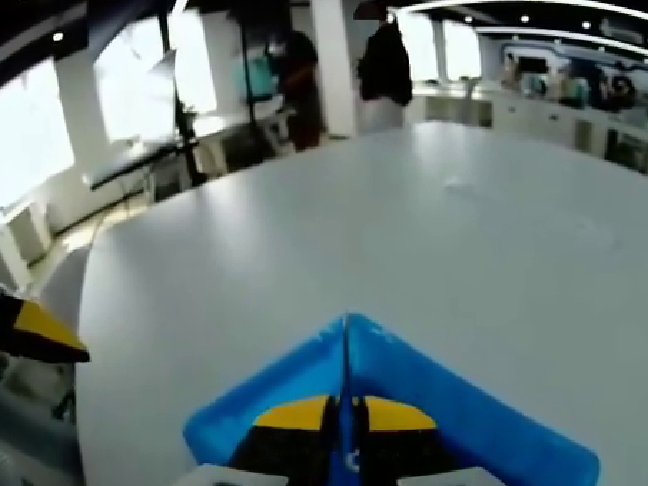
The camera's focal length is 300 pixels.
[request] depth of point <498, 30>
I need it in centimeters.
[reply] About 398.6 cm.
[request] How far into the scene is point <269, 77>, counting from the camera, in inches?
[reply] It's about 65.0 in away.
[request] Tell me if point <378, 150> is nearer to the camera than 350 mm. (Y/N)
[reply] N
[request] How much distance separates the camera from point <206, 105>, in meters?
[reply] It's about 3.533 m away.
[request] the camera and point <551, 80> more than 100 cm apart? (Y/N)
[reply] Y
